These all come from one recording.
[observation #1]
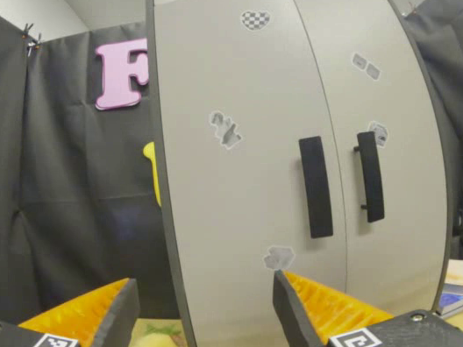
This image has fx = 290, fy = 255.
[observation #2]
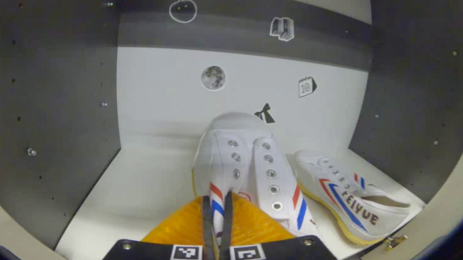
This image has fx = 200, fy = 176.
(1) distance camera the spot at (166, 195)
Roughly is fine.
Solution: about 28 cm
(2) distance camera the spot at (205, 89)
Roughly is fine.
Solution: about 35 cm
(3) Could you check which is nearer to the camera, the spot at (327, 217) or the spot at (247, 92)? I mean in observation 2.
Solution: the spot at (327, 217)
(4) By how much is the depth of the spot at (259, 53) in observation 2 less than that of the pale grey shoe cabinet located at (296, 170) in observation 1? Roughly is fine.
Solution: 12 cm
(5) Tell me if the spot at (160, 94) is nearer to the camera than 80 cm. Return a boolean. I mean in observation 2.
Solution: true
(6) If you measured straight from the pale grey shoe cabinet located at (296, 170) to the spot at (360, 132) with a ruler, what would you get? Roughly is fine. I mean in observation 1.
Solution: about 14 cm
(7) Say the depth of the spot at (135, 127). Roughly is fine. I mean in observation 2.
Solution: about 36 cm
